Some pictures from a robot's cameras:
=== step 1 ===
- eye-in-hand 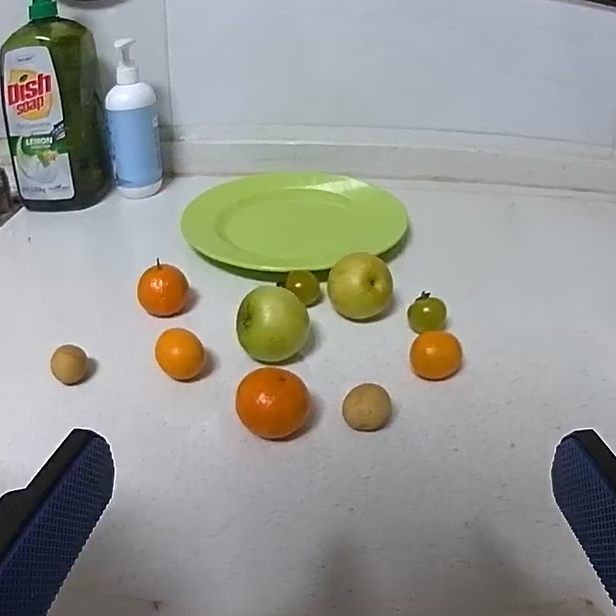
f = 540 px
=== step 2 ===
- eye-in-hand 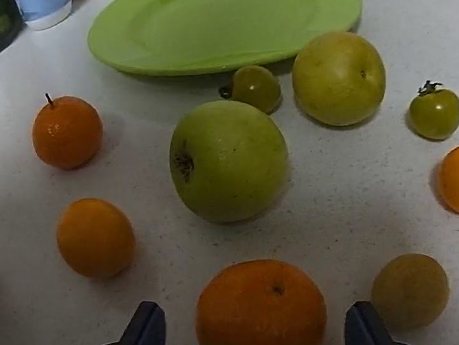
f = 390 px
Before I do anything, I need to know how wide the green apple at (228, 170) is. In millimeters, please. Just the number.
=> 49
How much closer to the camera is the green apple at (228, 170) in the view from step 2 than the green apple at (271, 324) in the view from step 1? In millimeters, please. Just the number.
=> 196
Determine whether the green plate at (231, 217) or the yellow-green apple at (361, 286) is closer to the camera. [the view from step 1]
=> yellow-green apple
